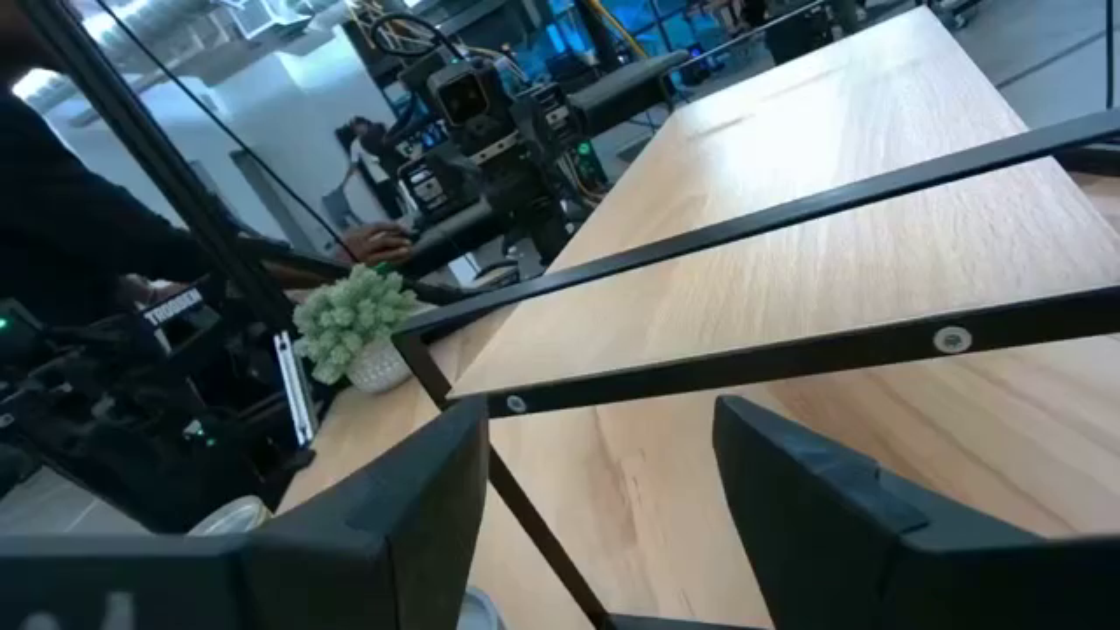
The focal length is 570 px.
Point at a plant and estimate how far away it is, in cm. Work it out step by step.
Pixel: (352, 314)
Edges: (302, 355), (396, 274)
Apparent size = sqrt((396 - 302)^2 + (355 - 274)^2) = 124 px
True size: about 14.1 cm
Distance = focal length * true size / apparent size = 570 * 14.1 / 124 = 64.8 cm
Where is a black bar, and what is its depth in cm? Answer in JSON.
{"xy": [1071, 315], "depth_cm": 11.8}
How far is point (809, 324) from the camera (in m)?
0.150
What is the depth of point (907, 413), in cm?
29.9
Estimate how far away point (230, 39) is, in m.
3.948
